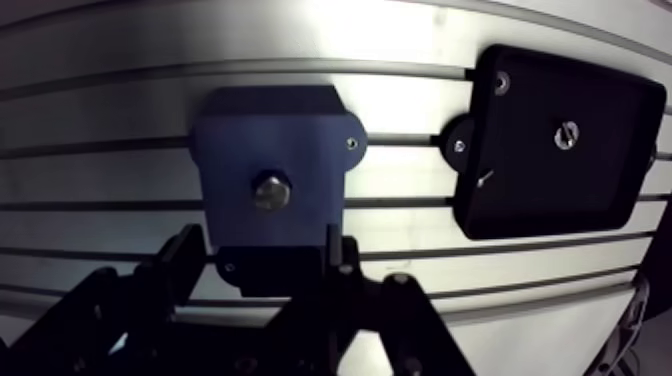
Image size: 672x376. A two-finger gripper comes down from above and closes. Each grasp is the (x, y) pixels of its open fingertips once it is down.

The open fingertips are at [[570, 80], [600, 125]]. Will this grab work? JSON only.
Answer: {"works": false, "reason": "misses"}

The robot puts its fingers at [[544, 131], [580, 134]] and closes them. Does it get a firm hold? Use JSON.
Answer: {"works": true}

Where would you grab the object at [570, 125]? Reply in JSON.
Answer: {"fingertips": [[550, 156], [575, 108]]}

